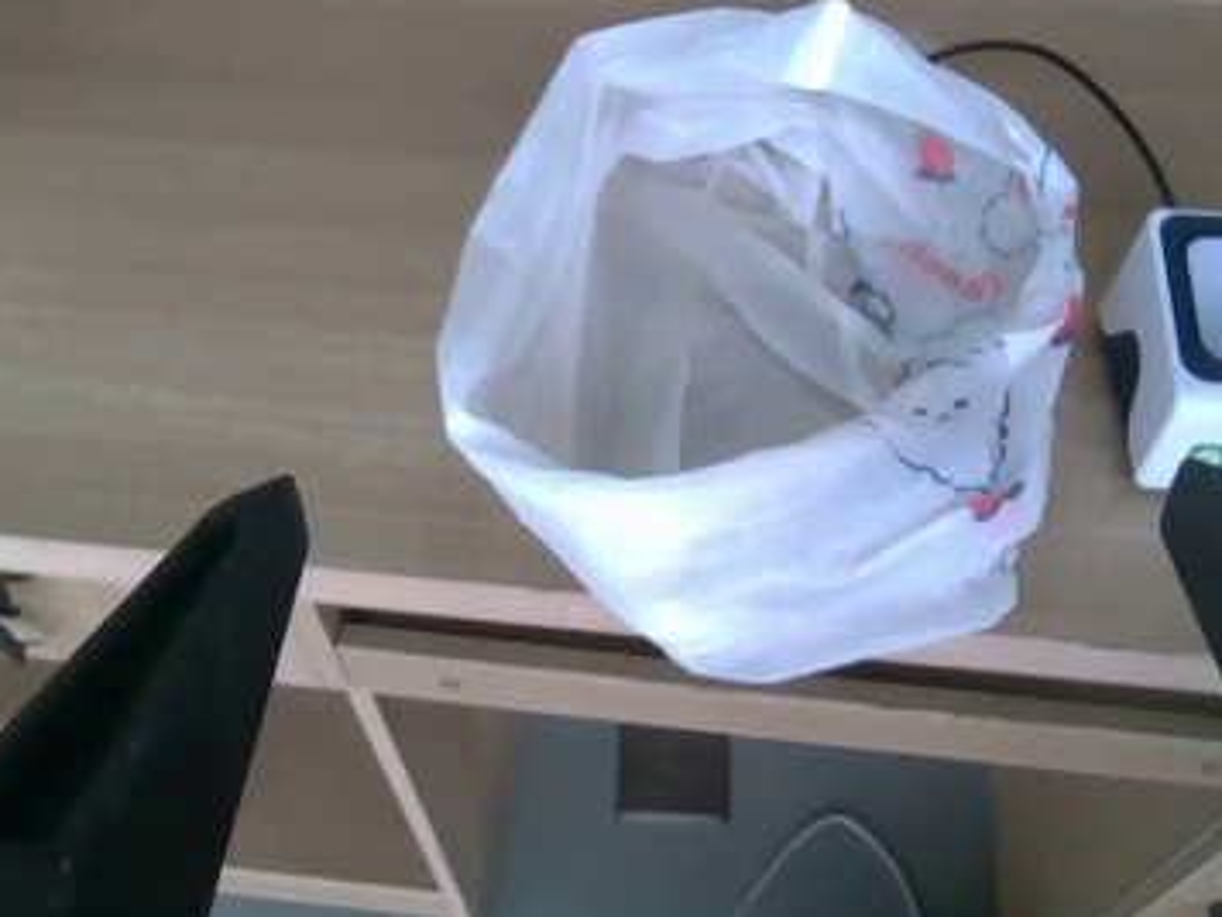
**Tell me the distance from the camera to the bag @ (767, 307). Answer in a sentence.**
The camera is 54.2 cm from the bag @ (767, 307).

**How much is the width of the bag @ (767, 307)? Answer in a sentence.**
It measures about 25.0 cm.

